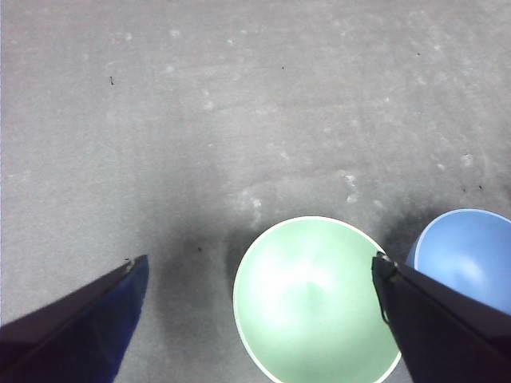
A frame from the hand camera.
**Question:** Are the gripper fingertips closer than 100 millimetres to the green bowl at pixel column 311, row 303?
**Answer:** no

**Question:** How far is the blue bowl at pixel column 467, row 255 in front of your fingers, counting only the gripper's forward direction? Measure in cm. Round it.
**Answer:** 24 centimetres

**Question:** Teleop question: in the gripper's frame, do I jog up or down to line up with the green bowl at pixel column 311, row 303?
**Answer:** down

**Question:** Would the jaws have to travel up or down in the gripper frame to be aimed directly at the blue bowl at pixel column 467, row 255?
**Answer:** down

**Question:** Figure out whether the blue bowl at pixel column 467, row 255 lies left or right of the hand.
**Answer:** right

